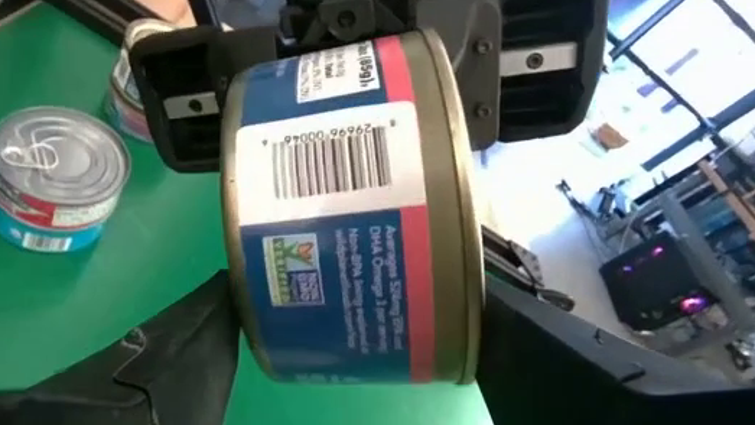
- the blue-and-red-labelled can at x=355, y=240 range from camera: 8.3 cm
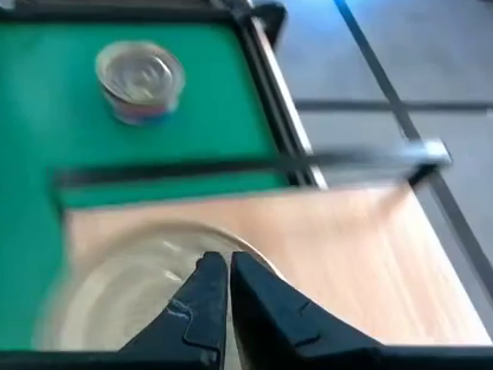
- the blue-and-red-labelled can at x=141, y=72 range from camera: 39.2 cm
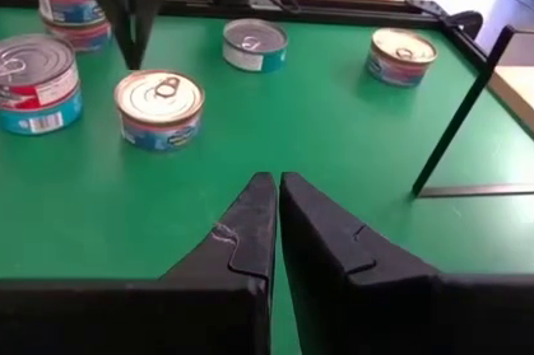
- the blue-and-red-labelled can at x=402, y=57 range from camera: 52.4 cm
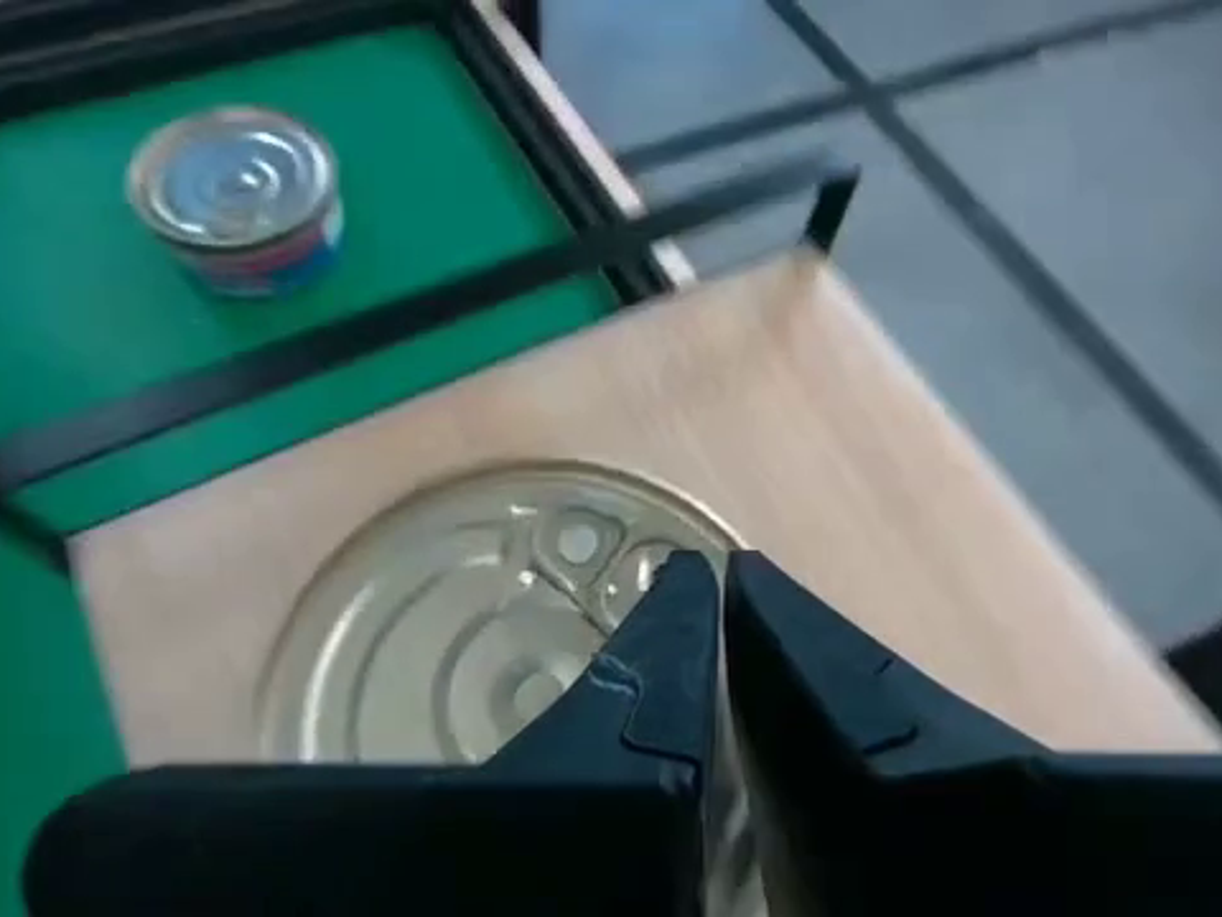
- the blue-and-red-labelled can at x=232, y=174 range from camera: 36.7 cm
